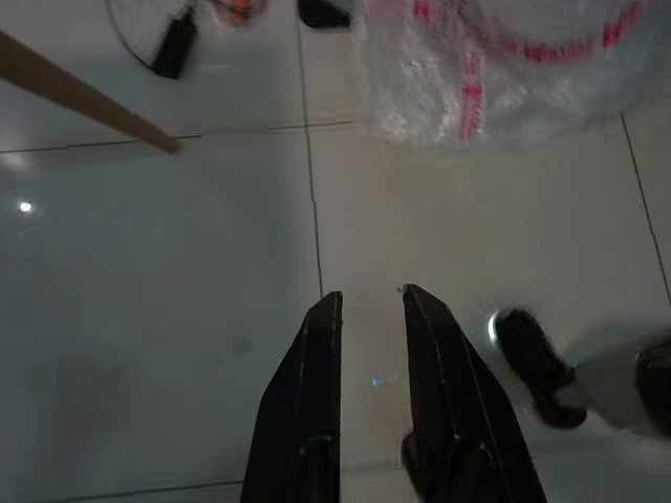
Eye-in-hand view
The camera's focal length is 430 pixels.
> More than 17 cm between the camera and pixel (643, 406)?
Yes.
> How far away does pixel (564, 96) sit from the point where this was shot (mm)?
665 mm.
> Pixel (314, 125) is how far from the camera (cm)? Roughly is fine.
73 cm.
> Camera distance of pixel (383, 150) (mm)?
719 mm.
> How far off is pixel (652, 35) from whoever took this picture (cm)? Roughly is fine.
65 cm.
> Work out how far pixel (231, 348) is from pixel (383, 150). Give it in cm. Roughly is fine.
41 cm.
